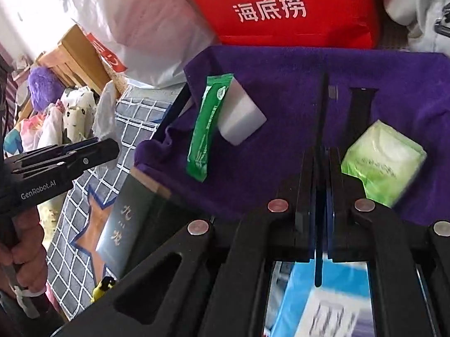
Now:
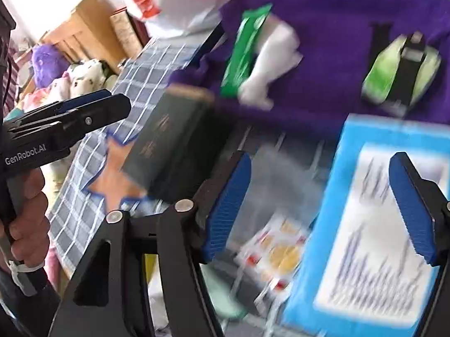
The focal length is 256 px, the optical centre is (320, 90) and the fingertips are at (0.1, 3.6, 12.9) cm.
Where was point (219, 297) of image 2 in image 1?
out of view
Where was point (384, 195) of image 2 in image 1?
[333, 333]
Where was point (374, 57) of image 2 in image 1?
[350, 142]
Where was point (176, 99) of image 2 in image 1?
[138, 186]
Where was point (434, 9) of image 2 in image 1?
[427, 71]
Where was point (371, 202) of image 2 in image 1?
out of view
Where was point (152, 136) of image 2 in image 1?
[117, 224]
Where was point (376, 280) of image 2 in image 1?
out of view
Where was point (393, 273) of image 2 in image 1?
out of view
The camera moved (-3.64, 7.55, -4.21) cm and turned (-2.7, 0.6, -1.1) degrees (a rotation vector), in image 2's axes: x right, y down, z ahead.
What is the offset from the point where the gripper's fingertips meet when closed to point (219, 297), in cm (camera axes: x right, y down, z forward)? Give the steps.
Match in image 1: out of view, so can't triangulate
Depth by eye ~ 16.1 cm
Right of the camera ~ -9.2 cm
Down from the camera ~ 18.8 cm
From the fingertips = (right, down, depth) - fingertips = (-9.2, 18.8, 16.1) - (0.1, 3.6, 12.9) = (-9.3, 15.2, 3.2) cm
Would closing now pinch that exact spot? no
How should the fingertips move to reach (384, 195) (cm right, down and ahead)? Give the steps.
Match in image 1: (333, 333)
Lens distortion: too large to triangulate
Depth by eye ~ 14.8 cm
Right of the camera ~ 4.0 cm
Down from the camera ~ 6.7 cm
From the fingertips = (right, down, depth) - fingertips = (4.0, 6.7, 14.8) - (0.1, 3.6, 12.9) = (3.9, 3.1, 1.9) cm
Would closing now pinch that exact spot? no
